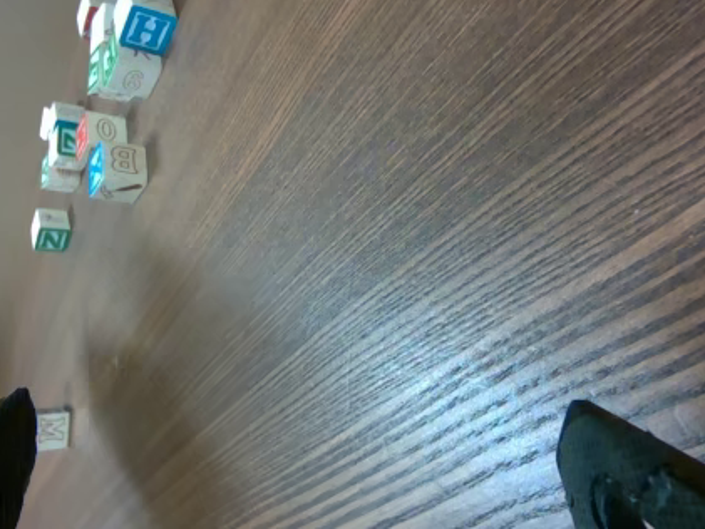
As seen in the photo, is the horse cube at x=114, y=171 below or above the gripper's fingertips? above
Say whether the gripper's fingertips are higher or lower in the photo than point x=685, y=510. higher
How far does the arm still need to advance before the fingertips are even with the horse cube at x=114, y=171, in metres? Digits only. 0.257
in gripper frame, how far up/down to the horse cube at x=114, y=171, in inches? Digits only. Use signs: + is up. -1.6
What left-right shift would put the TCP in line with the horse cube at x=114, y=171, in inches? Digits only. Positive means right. -4.7
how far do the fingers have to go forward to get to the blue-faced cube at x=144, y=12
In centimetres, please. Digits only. 28.3
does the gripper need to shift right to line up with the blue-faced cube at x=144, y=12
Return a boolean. false
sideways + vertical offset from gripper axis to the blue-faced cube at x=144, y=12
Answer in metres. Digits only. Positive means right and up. [-0.095, 0.053]
